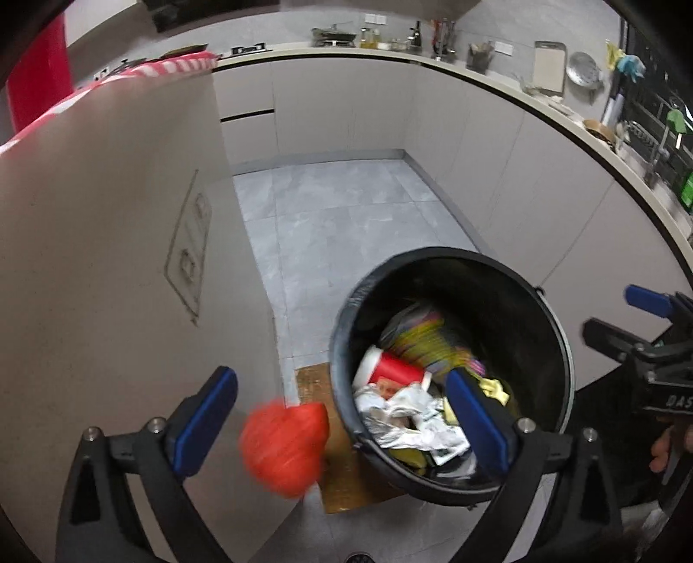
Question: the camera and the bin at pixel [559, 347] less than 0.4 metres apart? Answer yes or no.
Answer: Yes.

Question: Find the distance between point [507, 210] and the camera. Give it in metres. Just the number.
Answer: 0.903

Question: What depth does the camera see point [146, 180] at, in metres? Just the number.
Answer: 0.153

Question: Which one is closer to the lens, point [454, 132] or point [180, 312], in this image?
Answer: point [180, 312]

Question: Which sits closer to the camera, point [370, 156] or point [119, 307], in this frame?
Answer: point [119, 307]

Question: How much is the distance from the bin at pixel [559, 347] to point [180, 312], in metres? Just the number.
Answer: 0.369

